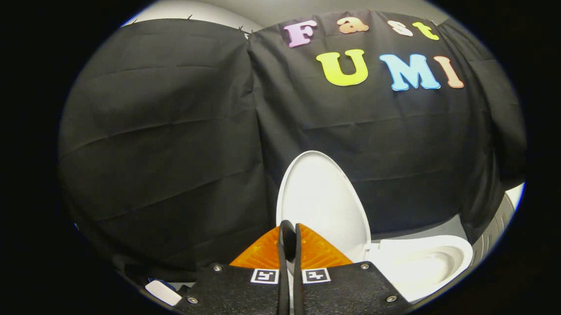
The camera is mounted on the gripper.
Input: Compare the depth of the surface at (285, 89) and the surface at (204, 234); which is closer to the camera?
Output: The surface at (204, 234)
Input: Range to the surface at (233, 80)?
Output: 34.1 inches
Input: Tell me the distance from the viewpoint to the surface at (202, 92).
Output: 28.0 inches
